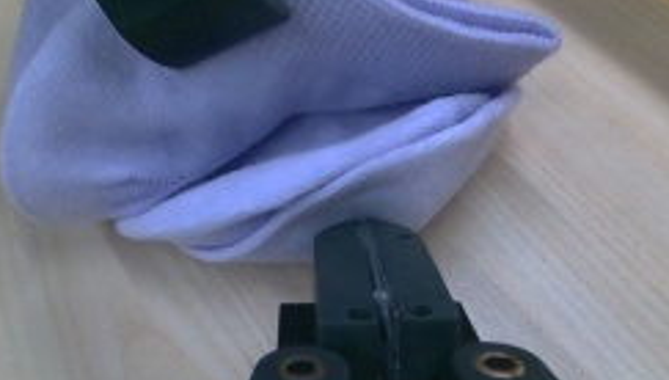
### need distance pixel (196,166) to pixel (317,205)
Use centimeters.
3

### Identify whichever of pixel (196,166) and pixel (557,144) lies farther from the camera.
pixel (557,144)

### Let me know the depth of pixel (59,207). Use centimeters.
11

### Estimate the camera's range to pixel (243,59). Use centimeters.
10

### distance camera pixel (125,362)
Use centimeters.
11

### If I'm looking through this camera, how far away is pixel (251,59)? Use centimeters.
10

